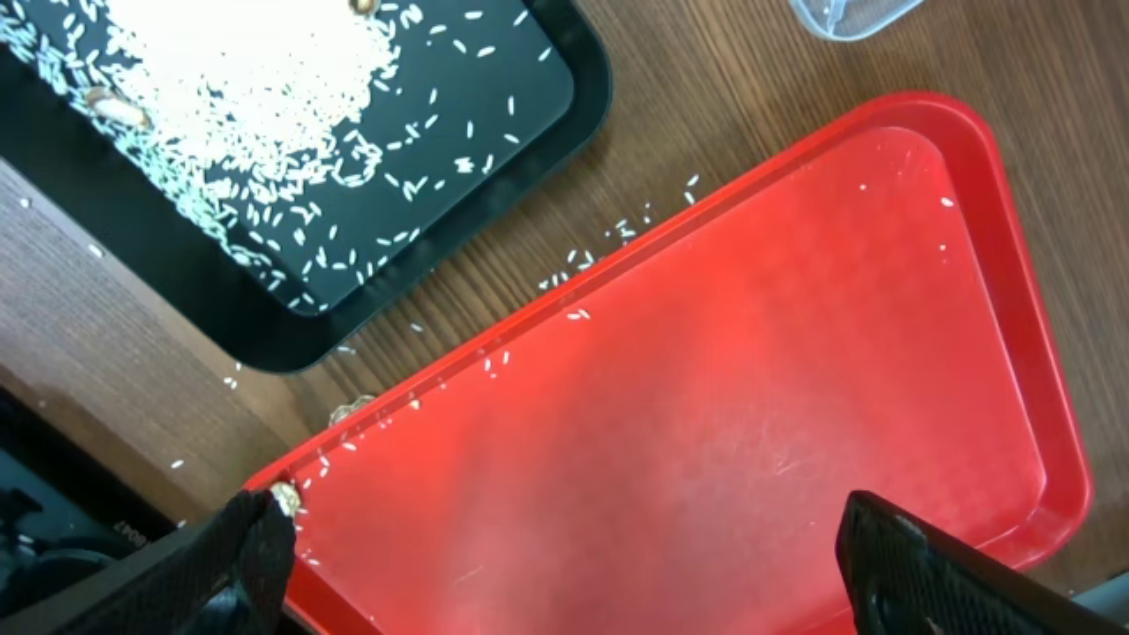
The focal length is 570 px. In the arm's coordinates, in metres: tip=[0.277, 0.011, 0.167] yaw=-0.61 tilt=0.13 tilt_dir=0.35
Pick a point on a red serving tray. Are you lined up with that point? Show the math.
Red serving tray: at (621, 461)
Going straight down, the gripper lands at: (533, 259)
Offset right in the picture ≈ 0.046 m
Offset up in the picture ≈ -0.109 m
Picture right, in the arm's axes = (cos(yaw), sin(yaw)) = (cos(-0.61), sin(-0.61)) = (0.820, -0.573)
Picture up, in the arm's axes = (-sin(yaw), cos(yaw)) = (0.573, 0.820)
Move = offset right × picture right + offset up × picture up = 0.046 × (0.820, -0.573) + (-0.109) × (0.573, 0.820) = (-0.025, -0.116) m
Goal = tip + move = (0.277, 0.011) + (-0.025, -0.116) = (0.252, -0.105) m
Length of the move = √((-0.025)² + (-0.116)²) = 0.119 m
Lined up (within 0.02 m)? 0.119 ≥ 0.02, so no
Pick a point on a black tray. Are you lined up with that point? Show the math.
Black tray: at (53, 147)
Going straight down, the gripper lands at: (533, 259)
Offset right in the picture ≈ -0.182 m
Offset up in the picture ≈ 0.050 m
Picture right, in the arm's axes = (cos(yaw), sin(yaw)) = (cos(-0.61), sin(-0.61)) = (0.820, -0.573)
Picture up, in the arm's axes = (-sin(yaw), cos(yaw)) = (0.573, 0.820)
Move = offset right × picture right + offset up × picture up = -0.182 × (0.820, -0.573) + 0.050 × (0.573, 0.820) = (-0.121, 0.145) m
Goal = tip + move = (0.277, 0.011) + (-0.121, 0.145) = (0.156, 0.156) m
Length of the move = √((-0.121)² + 0.145²) = 0.189 m
Lined up (within 0.02 m)? 0.189 ≥ 0.02, so no
